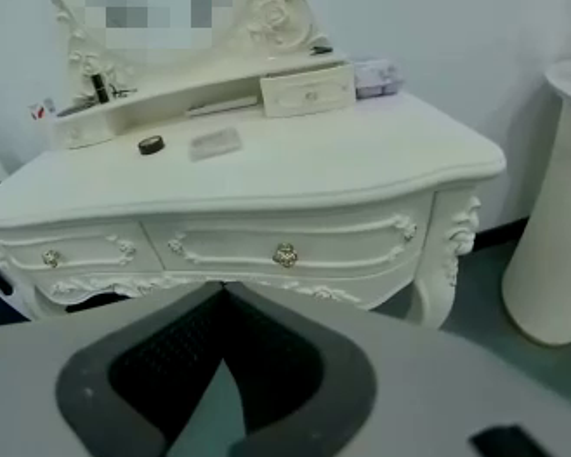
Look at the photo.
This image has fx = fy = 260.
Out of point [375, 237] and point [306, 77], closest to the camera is point [375, 237].
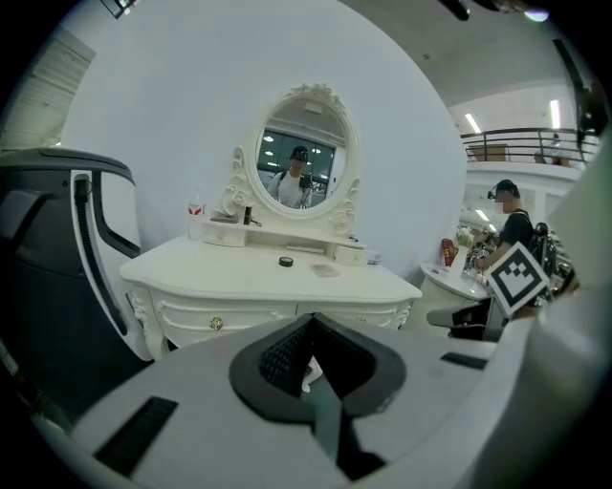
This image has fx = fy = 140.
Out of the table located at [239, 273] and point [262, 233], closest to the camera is the table located at [239, 273].
